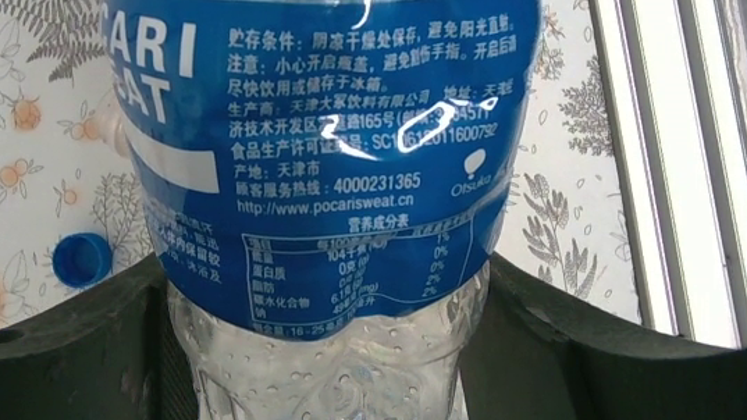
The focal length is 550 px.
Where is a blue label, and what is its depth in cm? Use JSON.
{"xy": [323, 149], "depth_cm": 6.4}
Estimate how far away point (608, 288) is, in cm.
28.5
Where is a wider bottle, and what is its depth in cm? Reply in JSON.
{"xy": [323, 17], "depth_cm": 6.0}
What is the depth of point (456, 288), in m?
0.084
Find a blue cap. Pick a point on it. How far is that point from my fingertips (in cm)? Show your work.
Where the fingertips would meet: pixel (330, 236), depth ≈ 14.9 cm
Blue cap: pixel (82, 256), depth ≈ 31.5 cm
Forward = object depth − fingertip depth = 31.5 − 14.9 = 16.6 cm
Right of the fingertips ≈ -14.2 cm
Down from the fingertips ≈ 3.3 cm
Straight-line distance = √(forward² + right² + down²) = √(16.6² + (-14.2)² + 3.3²) = 22.1 cm
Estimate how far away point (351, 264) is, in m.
0.072
